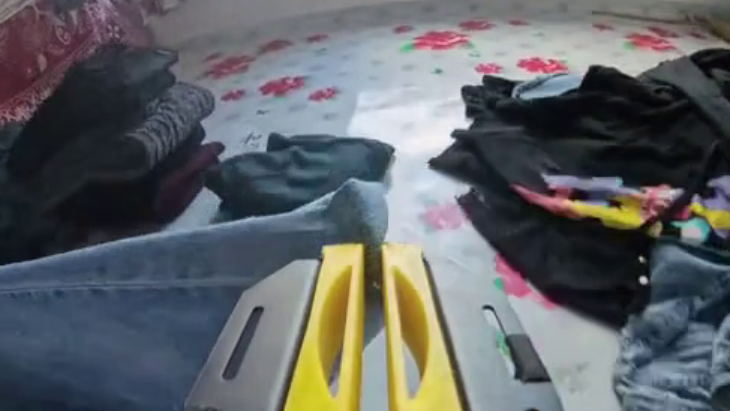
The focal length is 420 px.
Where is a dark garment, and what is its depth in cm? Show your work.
Pixel: (290, 174)
Endpoints: (217, 194), (374, 140)
Size in the image = √((374 - 217)² + (194 - 140)²) = 166 px
True size ≈ 31.3 cm
Depth = focal length × true size / size in the image = 420 × 31.3 / 166 = 79.2 cm
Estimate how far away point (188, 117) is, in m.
0.78
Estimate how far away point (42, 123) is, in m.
0.65
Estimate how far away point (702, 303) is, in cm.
42.3
